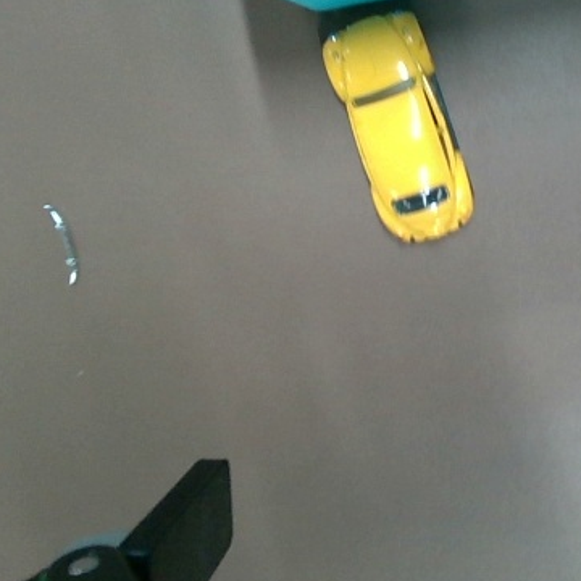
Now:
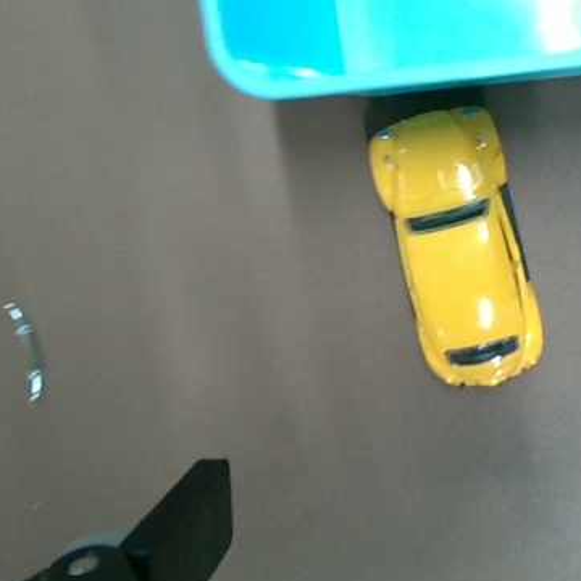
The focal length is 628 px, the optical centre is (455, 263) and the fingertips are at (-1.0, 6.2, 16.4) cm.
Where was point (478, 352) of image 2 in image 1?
[416, 199]
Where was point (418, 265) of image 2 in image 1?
[363, 131]
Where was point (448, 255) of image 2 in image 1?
[385, 121]
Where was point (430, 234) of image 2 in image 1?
[370, 107]
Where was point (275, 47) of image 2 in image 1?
out of view
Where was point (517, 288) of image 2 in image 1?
[443, 147]
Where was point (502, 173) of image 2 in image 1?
[429, 63]
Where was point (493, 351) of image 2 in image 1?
[428, 198]
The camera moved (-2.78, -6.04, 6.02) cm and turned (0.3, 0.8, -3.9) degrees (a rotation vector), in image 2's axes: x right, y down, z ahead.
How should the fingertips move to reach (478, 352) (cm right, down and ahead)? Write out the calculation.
In image 1: (416, 199)
Lens distortion: small
Corrected for the turn = (416, 199) rotated by (-0.3, -0.8, 3.9) degrees = (412, 199)
Disparity in y = 199 - 352 = -153 px
Pixels from centre = 199 - 263 = -64 px
Depth = (focal length * move down - pixels from centre * move ahead) / disparity = (628 * (-6.04) - (-64) * 6.02) / (-153) = (-3793.12 - (-385.28)) / (-153) = -3407.84 / (-153) = 22.3 cm
Right of the camera = (x - centre x) * depth / focal length = (478 - 455) * 22.3 / 628 = 0.8 cm
Down from the camera = (y - centre y) * depth / focal length = (352 - 263) * 22.3 / 628 = 3.2 cm
From the fingertips = (right, down, depth) - fingertips = (0.8, 3.2, 22.3) - (-1.0, 6.2, 16.4) = (1.8, -3.0, 5.9) cm
Between the fingers? no
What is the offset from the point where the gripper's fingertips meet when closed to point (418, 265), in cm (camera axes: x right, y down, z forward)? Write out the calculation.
In image 1: (363, 131)
Lens distortion: small
Corrected for the turn = (363, 131) rotated by (-0.3, -0.8, 3.9) degrees = (363, 128)
Disparity in y = 128 - 265 = -137 px
Pixels from centre = 128 - 263 = -135 px
Depth = (focal length * move down - pixels from centre * move ahead) / disparity = (628 * (-6.04) - (-135) * 6.02) / (-137) = (-3793.12 - (-812.7)) / (-137) = -2980.42 / (-137) = 21.8 cm
Right of the camera = (x - centre x) * depth / focal length = (418 - 455) * 21.8 / 628 = -1.3 cm
Down from the camera = (y - centre y) * depth / focal length = (265 - 263) * 21.8 / 628 = 0.1 cm
From the fingertips = (right, down, depth) - fingertips = (-1.3, 0.1, 21.8) - (-1.0, 6.2, 16.4) = (-0.3, -6.1, 5.4) cm
Between the fingers? no
